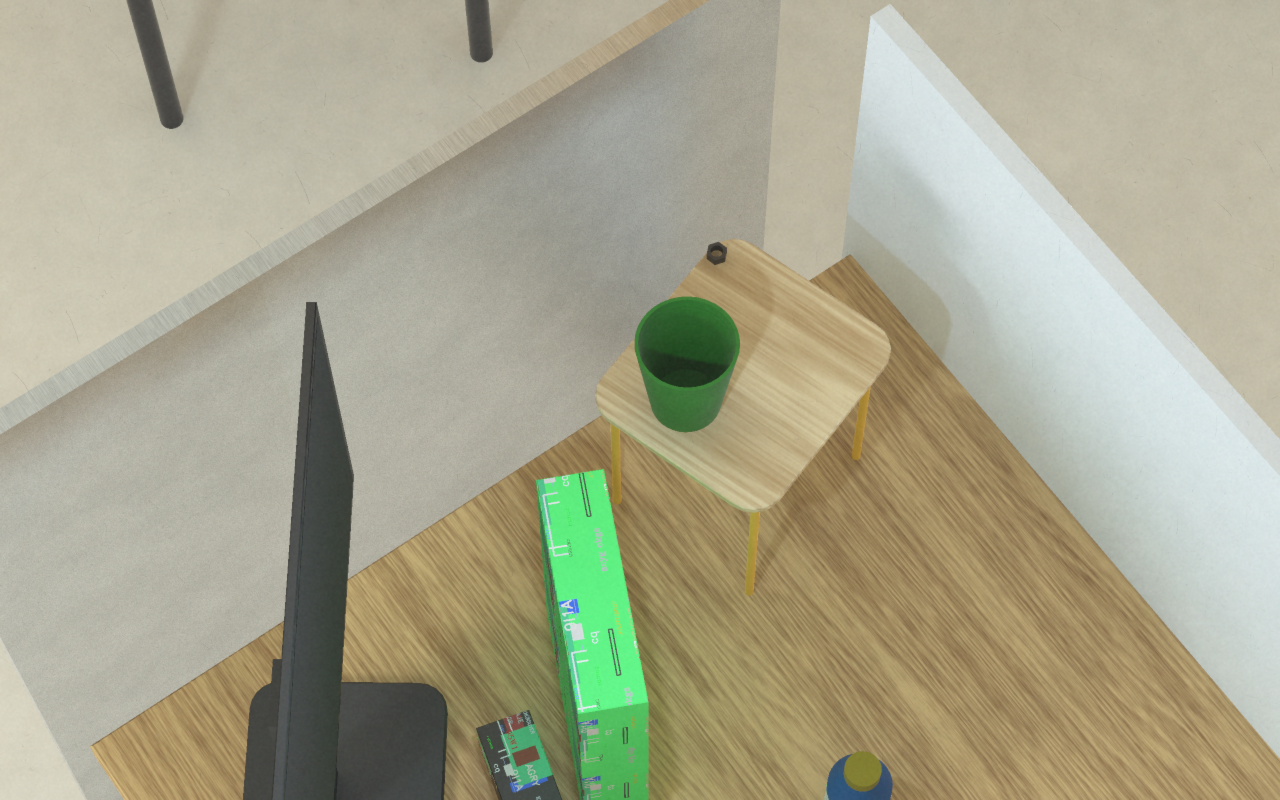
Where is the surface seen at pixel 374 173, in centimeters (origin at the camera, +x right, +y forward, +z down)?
(-31.5, 358.8, -26.9)

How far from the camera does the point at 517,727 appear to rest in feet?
8.38

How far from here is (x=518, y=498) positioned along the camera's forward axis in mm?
2690

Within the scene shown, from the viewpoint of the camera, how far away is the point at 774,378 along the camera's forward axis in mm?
2500

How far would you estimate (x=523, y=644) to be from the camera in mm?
2630

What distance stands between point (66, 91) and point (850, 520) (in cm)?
138.4

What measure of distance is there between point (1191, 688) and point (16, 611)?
1.03 metres

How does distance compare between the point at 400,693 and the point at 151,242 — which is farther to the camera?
the point at 151,242

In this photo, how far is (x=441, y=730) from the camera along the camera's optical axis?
258.6 cm

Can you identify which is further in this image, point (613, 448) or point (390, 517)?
point (390, 517)

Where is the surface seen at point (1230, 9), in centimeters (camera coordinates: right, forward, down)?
(71.9, 368.4, -47.6)

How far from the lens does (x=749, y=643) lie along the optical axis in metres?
2.63

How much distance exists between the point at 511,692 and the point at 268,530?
363 millimetres

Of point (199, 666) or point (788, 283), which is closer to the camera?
point (788, 283)

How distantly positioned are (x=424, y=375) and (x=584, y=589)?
1.662ft

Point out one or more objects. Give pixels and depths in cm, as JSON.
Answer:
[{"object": "nut", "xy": [719, 248], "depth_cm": 254.8}, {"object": "bottle", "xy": [859, 778], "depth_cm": 244.3}]

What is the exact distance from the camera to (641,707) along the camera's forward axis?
2316mm

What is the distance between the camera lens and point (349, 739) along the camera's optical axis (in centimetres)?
258.3
